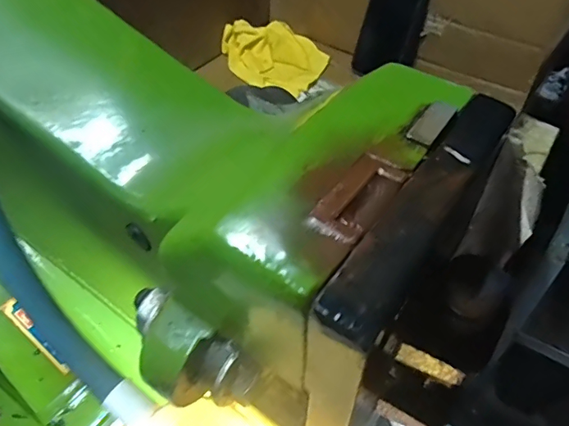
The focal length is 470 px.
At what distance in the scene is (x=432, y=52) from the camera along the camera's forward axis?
0.714 meters

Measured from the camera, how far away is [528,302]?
77.9cm

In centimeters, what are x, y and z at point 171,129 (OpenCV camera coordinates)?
(-3.4, -2.5, 14.2)

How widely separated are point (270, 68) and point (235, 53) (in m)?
0.063

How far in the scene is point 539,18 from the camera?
2.030ft

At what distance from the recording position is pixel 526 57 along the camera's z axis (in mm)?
653

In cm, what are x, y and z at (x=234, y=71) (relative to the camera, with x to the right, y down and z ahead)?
(-8.1, -22.7, 76.0)

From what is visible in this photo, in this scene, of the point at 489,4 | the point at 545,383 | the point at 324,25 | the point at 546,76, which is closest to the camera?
the point at 489,4

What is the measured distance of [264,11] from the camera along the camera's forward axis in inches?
32.62

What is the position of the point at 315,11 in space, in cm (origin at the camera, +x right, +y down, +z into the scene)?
(5.2, -34.3, 80.6)

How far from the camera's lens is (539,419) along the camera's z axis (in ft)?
3.142

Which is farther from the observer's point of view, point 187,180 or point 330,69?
point 330,69

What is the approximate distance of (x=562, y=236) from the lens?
0.686m

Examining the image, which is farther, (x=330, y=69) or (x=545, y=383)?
(x=545, y=383)

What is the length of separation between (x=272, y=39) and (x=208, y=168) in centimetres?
69.6

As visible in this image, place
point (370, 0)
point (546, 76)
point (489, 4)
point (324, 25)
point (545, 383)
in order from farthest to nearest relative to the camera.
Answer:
point (546, 76) → point (545, 383) → point (324, 25) → point (370, 0) → point (489, 4)

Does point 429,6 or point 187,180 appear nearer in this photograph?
point 187,180

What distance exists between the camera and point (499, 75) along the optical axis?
68.6 cm

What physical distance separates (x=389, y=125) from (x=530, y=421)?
3.488 feet

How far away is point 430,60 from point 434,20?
0.055 metres

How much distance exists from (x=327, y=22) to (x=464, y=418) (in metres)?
0.852

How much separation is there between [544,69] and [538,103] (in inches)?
4.19

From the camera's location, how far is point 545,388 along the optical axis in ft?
3.082
